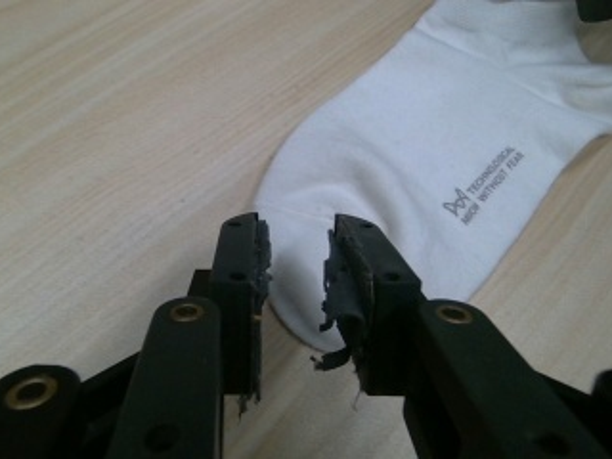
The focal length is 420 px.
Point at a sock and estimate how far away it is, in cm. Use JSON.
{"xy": [435, 150], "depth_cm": 15.3}
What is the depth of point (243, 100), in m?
0.154
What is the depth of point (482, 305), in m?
0.129
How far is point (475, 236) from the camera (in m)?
0.139
